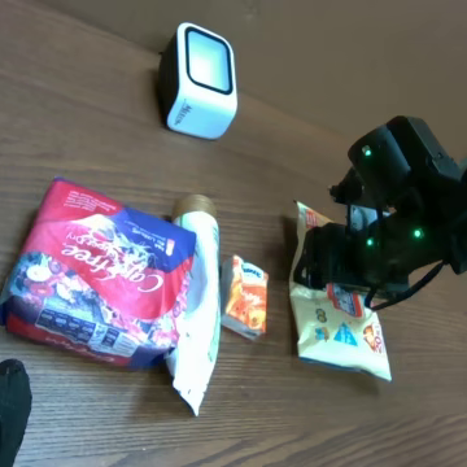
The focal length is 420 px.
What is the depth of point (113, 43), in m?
0.573
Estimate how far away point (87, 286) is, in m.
0.303
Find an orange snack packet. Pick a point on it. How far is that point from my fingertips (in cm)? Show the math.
Where the fingertips would meet: pixel (237, 383), depth ≈ 9.5 cm
Orange snack packet: pixel (243, 276), depth ≈ 43.6 cm
Ahead = object depth − fingertip depth = 43.6 − 9.5 = 34.1 cm
Right of the fingertips ≈ 0.2 cm
Down from the fingertips ≈ 1.0 cm
Straight-line distance = √(ahead² + right² + down²) = √(34.1² + 0.2² + 1.0²) = 34.1 cm
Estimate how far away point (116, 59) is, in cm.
55.9
